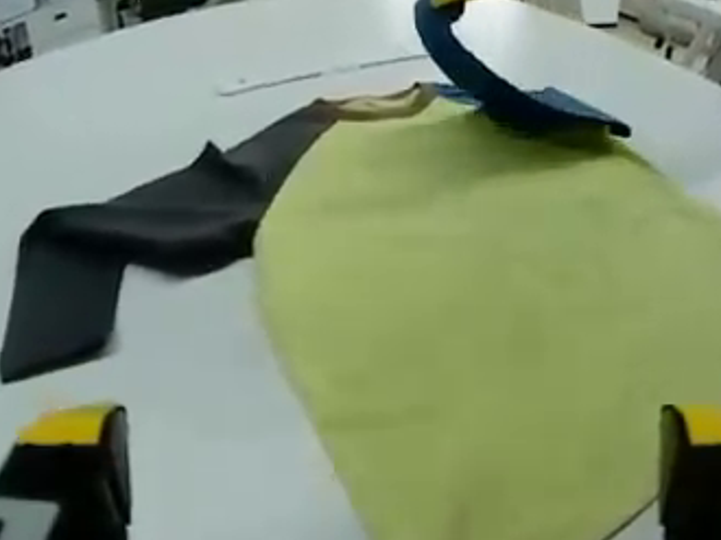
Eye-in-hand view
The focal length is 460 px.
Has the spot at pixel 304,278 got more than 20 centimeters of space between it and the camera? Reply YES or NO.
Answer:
YES
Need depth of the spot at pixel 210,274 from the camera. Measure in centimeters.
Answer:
28.9 centimeters
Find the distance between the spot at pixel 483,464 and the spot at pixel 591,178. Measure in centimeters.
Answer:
27.2 centimeters
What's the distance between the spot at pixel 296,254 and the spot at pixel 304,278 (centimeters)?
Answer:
2.2 centimeters
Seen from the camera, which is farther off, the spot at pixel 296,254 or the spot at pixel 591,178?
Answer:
The spot at pixel 591,178
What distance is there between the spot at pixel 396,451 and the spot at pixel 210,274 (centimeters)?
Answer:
16.4 centimeters
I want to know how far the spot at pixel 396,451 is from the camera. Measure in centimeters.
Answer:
20.0 centimeters
